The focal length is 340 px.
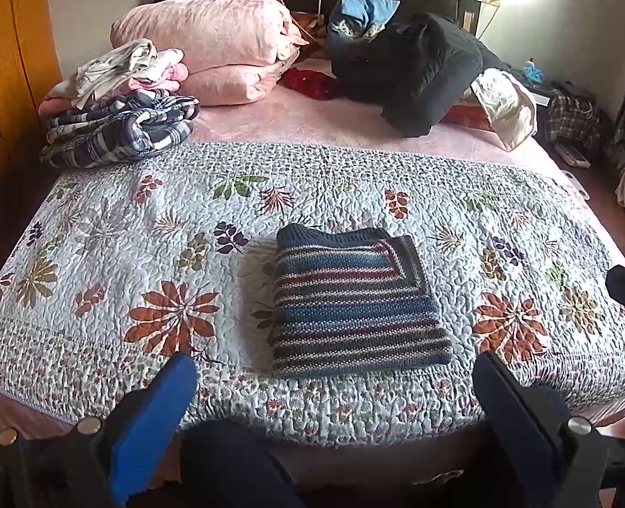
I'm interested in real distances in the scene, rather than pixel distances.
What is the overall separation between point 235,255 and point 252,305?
11.6 cm

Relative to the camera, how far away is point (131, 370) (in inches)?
17.56

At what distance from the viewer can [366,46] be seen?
3.786ft

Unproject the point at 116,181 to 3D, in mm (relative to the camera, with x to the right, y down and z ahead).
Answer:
(-503, -185, 759)

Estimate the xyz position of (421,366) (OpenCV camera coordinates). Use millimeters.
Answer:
(164, 170, 480)

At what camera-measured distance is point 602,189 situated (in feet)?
5.682

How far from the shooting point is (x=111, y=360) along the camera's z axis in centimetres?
46.0

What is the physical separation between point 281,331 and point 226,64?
2.839ft

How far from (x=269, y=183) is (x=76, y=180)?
57.9 centimetres

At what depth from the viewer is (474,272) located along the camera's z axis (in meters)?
0.609

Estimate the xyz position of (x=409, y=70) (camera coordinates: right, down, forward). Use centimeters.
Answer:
(28.0, -55.0, 88.5)

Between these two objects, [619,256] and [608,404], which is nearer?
[608,404]

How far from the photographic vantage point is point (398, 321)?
0.482 metres

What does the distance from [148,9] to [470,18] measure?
1744 mm

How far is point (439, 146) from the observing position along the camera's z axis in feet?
3.040

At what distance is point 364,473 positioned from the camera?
0.537 metres

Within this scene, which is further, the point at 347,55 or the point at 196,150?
the point at 347,55

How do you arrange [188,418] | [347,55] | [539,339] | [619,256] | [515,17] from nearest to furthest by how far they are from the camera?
[188,418] → [539,339] → [619,256] → [347,55] → [515,17]

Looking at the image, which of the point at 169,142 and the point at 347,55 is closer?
the point at 169,142

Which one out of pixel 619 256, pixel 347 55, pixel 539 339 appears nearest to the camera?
pixel 539 339

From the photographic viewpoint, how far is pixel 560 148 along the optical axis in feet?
6.308

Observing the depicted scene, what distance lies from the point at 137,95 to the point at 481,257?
35.92 inches

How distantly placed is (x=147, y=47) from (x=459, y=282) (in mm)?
957
